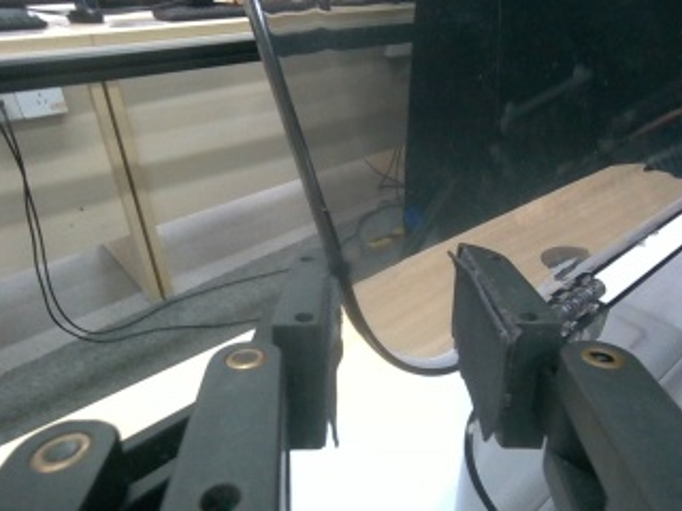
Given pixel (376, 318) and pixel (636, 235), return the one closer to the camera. Pixel (376, 318)
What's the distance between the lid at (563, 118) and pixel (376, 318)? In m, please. Approx. 0.113 m
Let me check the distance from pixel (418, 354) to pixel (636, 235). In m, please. Approx. 0.118 m
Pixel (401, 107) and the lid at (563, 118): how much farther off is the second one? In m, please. Approx. 0.042 m
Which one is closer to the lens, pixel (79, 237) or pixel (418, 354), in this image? Pixel (418, 354)
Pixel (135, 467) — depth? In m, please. Approx. 0.065 m
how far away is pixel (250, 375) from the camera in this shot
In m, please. Approx. 0.068 m
